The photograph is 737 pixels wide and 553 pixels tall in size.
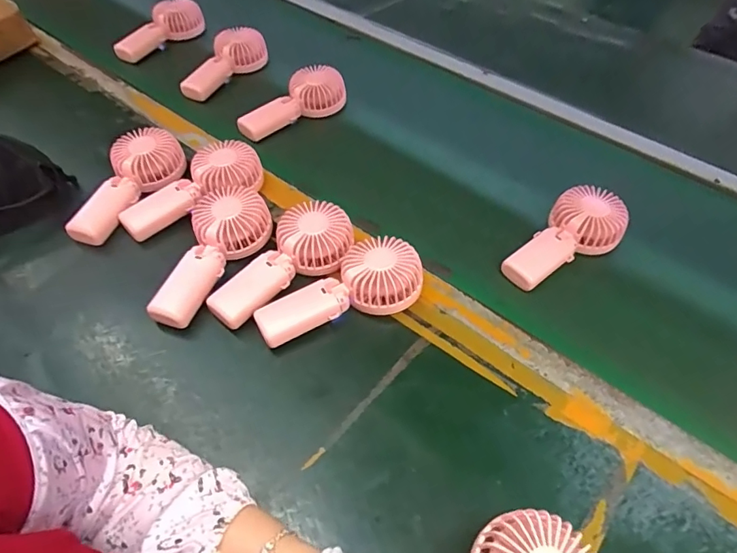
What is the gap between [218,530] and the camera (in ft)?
1.079

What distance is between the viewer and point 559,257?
22.51 inches

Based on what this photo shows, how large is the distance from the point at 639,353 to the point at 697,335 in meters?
0.062

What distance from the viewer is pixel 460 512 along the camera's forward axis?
1.344 ft

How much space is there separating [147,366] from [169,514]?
7.32 inches

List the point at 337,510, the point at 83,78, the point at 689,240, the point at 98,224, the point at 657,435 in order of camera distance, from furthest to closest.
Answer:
the point at 83,78
the point at 689,240
the point at 98,224
the point at 657,435
the point at 337,510

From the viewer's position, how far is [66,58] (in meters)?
0.801

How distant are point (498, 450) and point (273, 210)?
38.5 centimetres

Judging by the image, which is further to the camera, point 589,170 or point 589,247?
point 589,170

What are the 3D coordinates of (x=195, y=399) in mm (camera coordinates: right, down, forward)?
(-165, 117, 465)

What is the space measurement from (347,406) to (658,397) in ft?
1.195

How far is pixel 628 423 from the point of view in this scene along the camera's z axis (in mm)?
462

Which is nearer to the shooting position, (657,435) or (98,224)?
(657,435)

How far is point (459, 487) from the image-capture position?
423 mm

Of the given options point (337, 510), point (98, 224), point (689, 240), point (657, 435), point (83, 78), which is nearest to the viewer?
point (337, 510)

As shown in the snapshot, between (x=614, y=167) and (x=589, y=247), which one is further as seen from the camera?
(x=614, y=167)

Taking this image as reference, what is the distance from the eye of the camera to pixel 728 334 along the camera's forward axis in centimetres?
53.7

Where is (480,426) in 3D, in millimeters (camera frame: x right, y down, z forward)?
(104, 139, 455)

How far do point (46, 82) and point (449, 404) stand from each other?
76.0 centimetres

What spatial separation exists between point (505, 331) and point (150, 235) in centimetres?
41.9

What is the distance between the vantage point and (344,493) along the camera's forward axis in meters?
0.418

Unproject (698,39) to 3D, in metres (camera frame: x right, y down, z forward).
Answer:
(0.948, -0.681, 1.408)

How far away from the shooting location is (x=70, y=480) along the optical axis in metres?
0.283
